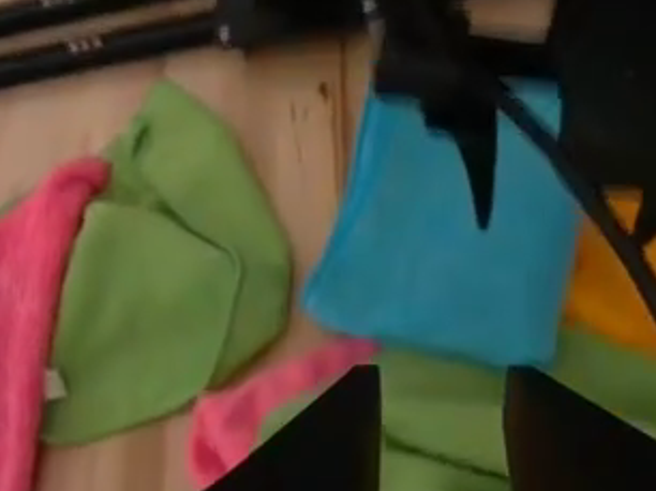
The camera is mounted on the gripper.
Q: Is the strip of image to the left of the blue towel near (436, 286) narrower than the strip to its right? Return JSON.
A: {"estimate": "no"}
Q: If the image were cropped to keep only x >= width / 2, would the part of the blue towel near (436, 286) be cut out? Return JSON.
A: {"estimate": "no"}
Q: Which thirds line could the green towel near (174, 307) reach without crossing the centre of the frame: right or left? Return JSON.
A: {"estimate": "left"}
